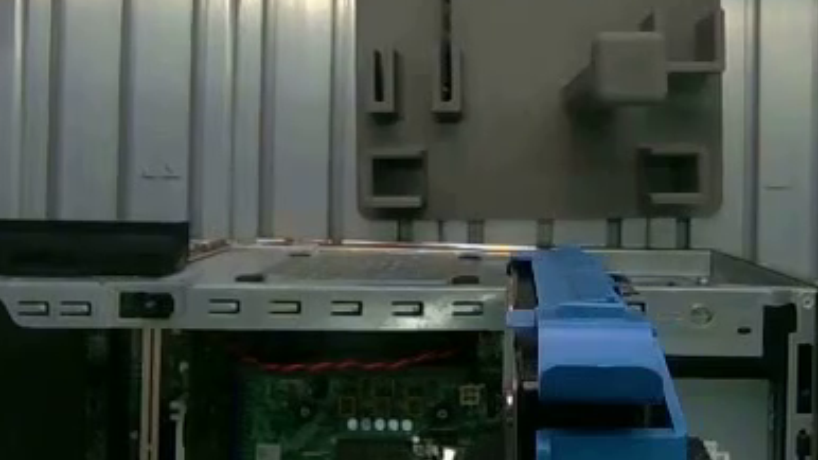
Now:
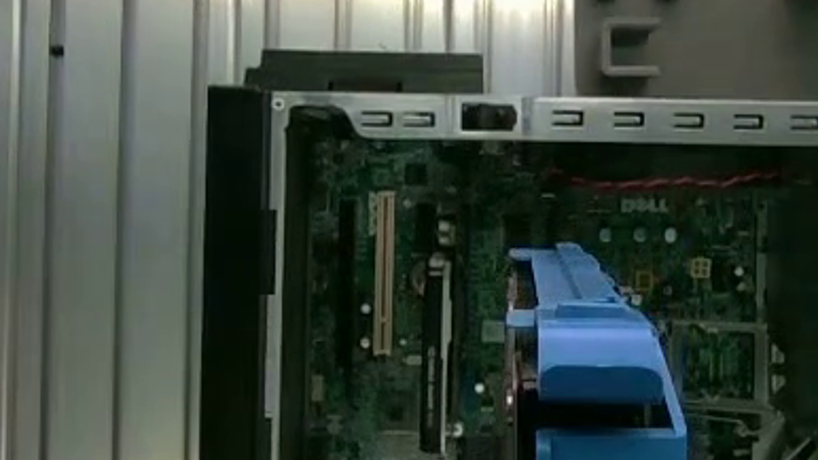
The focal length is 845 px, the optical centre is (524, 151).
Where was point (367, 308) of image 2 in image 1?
[135, 434]
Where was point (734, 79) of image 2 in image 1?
[515, 199]
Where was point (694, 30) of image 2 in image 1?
[474, 151]
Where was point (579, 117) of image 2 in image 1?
[236, 305]
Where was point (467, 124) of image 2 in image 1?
[125, 312]
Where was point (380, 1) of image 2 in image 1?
[162, 121]
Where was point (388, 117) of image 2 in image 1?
[45, 306]
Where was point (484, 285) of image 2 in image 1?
[257, 409]
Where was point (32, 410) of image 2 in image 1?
out of view
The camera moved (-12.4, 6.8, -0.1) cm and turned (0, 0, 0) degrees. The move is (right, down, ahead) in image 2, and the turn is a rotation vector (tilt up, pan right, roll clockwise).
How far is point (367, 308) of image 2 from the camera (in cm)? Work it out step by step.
Same point in image 1: (135, 434)
Lens distortion: small
Without the rotation = (135, 434) rotated by (0, 0, 0) degrees = (135, 434)
Parallax in x = 135 − 367 = -232 px
Pixels from centre = 135 − 524 = -389 px
Depth = (focal length × move right − pixels from centre × move ahead) ÷ parallax = (845 × (-12.4) − (-389) × (-0.1)) ÷ (-232) = (-10478 − 38.9) ÷ (-232) = -10516.9 ÷ (-232) = 45.3 cm
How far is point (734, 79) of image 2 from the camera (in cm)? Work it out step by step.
Same point in image 1: (515, 199)
Lens distortion: small
Without the rotation = (515, 199) rotated by (0, 0, 0) degrees = (515, 199)
Parallax in x = 515 − 734 = -219 px
Pixels from centre = 515 − 524 = -9 px
Depth = (focal length × move right − pixels from centre × move ahead) ÷ parallax = (845 × (-12.4) − (-9) × (-0.1)) ÷ (-219) = (-10478 − 0.9) ÷ (-219) = -10478.9 ÷ (-219) = 47.8 cm
